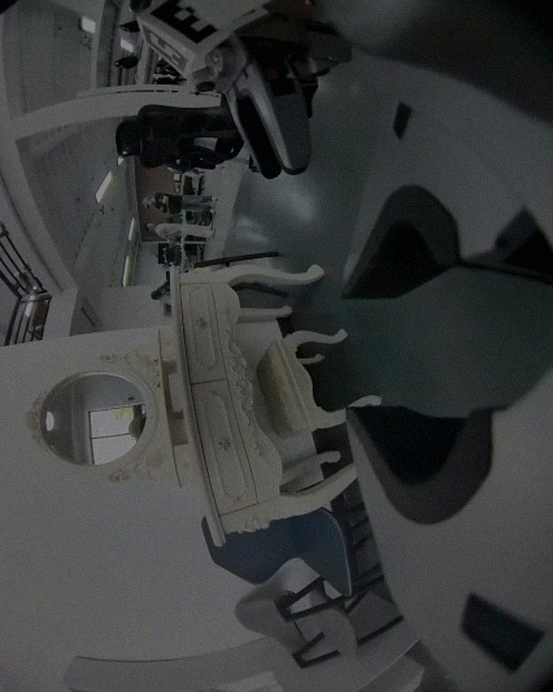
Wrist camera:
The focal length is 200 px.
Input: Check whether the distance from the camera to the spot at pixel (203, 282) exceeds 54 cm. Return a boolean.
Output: true
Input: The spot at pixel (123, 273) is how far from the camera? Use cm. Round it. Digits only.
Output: 374
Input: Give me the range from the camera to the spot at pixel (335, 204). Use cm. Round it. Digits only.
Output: 83
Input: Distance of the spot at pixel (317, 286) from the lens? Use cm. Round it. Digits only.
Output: 104
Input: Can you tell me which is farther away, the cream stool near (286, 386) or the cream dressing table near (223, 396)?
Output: cream stool
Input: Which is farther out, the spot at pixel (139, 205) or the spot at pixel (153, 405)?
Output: spot at pixel (139, 205)
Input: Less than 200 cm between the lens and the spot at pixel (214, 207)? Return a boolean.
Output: false
